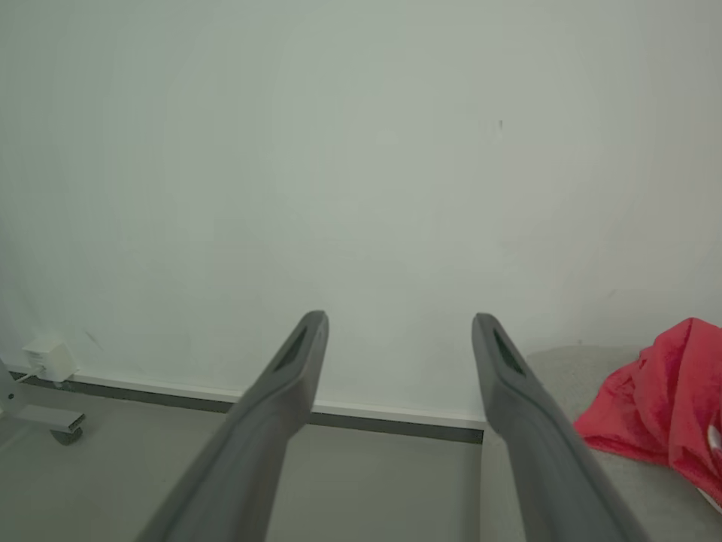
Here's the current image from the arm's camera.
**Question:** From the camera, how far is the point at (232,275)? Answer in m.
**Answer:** 0.705 m

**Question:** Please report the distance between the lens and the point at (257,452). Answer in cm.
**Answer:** 6.7 cm

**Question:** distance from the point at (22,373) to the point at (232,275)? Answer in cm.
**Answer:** 77.1 cm

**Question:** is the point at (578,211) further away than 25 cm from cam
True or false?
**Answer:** True

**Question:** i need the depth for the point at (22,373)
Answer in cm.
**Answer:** 101.4 cm

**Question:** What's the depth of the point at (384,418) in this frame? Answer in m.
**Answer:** 0.731 m

